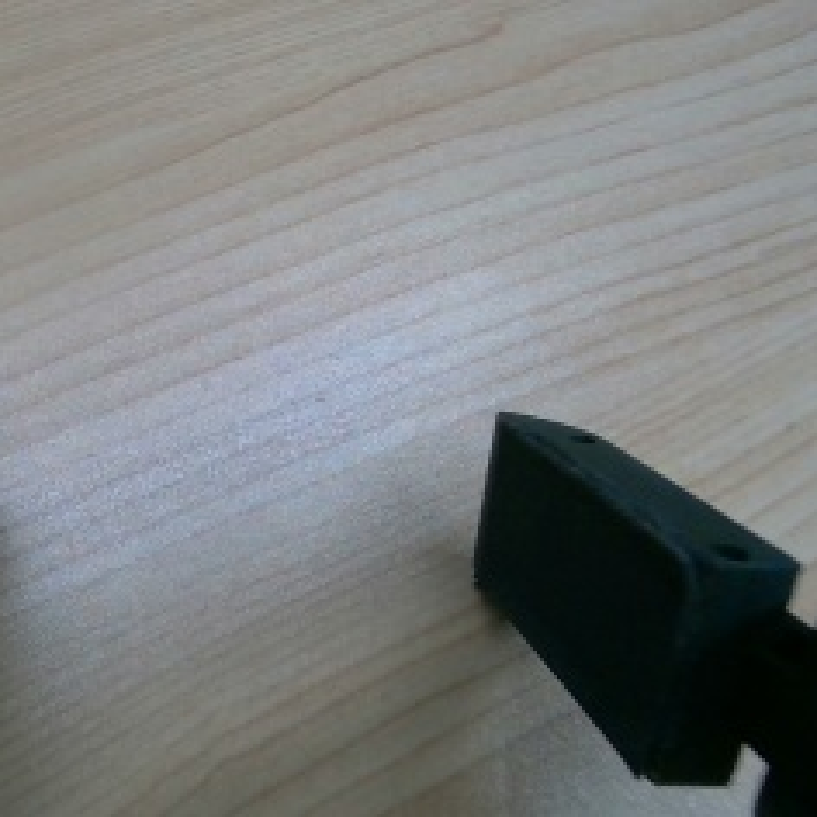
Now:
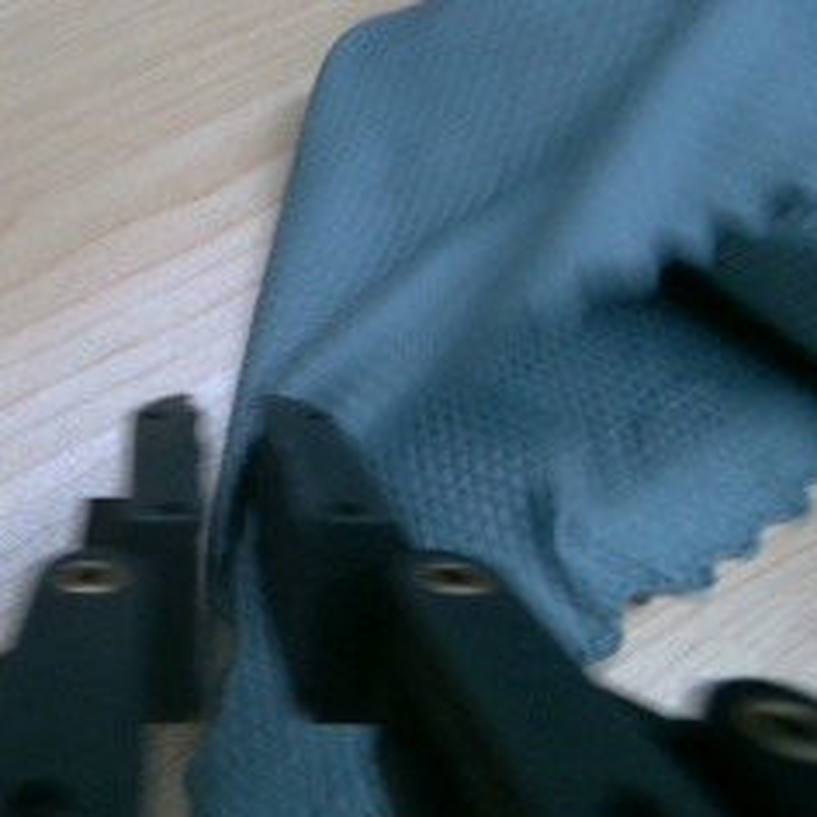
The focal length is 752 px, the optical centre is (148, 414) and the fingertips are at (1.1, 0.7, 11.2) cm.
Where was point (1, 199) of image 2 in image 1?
[483, 8]
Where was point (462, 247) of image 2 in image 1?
out of view
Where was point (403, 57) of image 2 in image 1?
out of view
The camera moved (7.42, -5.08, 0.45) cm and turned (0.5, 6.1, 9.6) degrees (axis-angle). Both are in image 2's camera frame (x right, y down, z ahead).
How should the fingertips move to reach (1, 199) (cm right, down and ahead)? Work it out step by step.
Same point in image 1: (483, 8)
Lens distortion: small
With the camera's turn undone = (483, 8) rotated by (-0.5, -6.1, -9.6) degrees = (322, -11)
Parallax in x = 322 - 1 = 321 px
Pixels from centre = 322 - 148 = 174 px
Depth = (focal length * move right - pixels from centre * move ahead) / parallax = (752 * 7.42 - 174 * 0.45) / 321 = (5579.84 - 78.3) / 321 = 5501.54 / 321 = 17.1 cm
Right of the camera = (x - centre x) * depth / focal length = (1 - 148) * 17.1 / 752 = -3.3 cm
Down from the camera = (y - centre y) * depth / focal length = (199 - 414) * 17.1 / 752 = -4.9 cm
Offset = (right, down, depth) - fingertips = (-3.3, -4.9, 17.1) - (1.1, 0.7, 11.2) = (-4.4, -5.6, 5.9) cm
Between the fingers? no
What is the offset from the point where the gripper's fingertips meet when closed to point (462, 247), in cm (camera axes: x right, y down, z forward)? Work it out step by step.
Same point in image 1: out of view, so can't triangulate
Depth by eye: about 14.5 cm
Right of the camera = (x - centre x) * depth / focal length = (462 - 148) * 14.5 / 752 = 6.1 cm
Down from the camera = (y - centre y) * depth / focal length = (247 - 414) * 14.5 / 752 = -3.2 cm
Offset = (right, down, depth) - fingertips = (6.1, -3.2, 14.5) - (1.1, 0.7, 11.2) = (5.0, -3.9, 3.3) cm
Between the fingers? no
